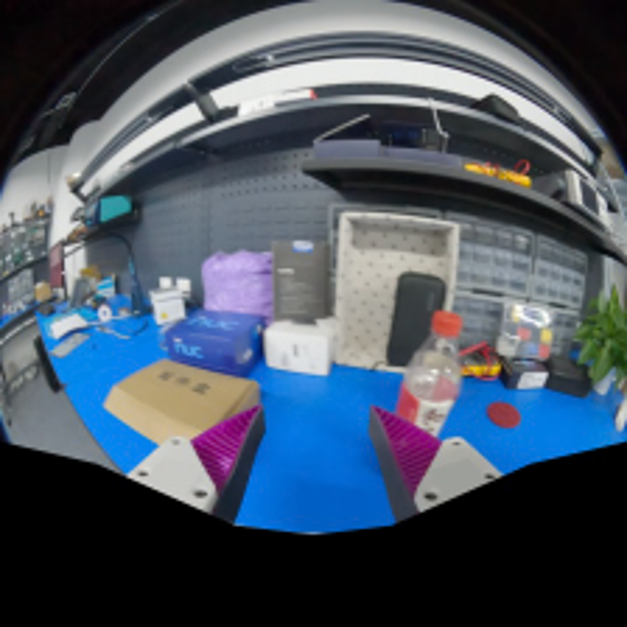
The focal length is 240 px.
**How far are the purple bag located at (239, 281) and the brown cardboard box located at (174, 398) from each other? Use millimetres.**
364 mm

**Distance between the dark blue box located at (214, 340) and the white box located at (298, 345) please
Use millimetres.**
180 mm

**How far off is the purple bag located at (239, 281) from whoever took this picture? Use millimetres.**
614 mm

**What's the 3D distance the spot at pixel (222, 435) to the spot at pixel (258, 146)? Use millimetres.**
919 mm

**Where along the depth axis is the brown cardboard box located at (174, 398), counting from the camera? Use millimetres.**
322 mm

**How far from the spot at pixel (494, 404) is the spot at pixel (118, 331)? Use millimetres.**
1155 mm

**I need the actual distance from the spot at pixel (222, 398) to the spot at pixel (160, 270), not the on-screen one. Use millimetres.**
1017 mm

